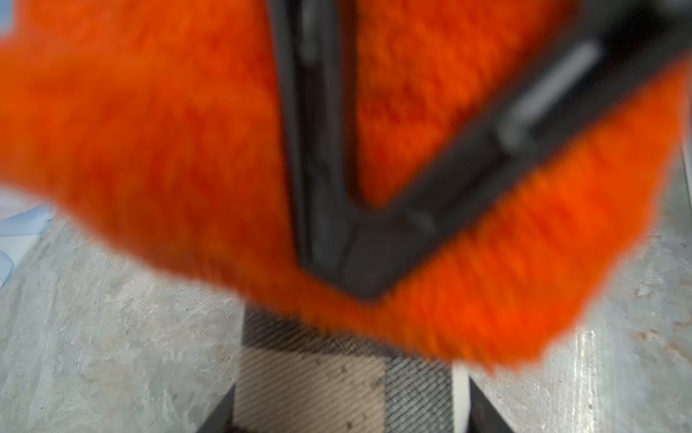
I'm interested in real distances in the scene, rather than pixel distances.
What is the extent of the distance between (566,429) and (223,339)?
10.92 inches

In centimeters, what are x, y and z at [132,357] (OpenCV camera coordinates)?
(-21.3, 13.2, 29.7)

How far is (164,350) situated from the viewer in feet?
0.95

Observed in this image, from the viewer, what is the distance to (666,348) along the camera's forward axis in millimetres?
190

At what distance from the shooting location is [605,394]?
18.8 cm

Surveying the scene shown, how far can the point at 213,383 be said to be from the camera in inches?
10.34

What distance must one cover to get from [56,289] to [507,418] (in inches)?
19.70

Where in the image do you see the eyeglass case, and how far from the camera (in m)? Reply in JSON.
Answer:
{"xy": [309, 397], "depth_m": 0.059}

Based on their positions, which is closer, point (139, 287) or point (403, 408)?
point (403, 408)

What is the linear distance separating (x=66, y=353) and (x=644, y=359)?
0.52m

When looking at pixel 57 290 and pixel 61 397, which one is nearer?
pixel 61 397

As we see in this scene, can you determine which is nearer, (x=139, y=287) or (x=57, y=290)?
(x=139, y=287)

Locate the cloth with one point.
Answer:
(126, 129)

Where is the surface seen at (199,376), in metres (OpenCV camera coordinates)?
(-0.132, 0.136, 0.268)

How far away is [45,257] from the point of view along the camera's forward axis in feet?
1.31

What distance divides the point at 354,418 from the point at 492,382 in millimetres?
197

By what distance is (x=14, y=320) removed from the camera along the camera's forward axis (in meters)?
0.36

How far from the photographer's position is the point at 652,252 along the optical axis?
0.21 metres

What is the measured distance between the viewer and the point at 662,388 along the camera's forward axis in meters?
0.18
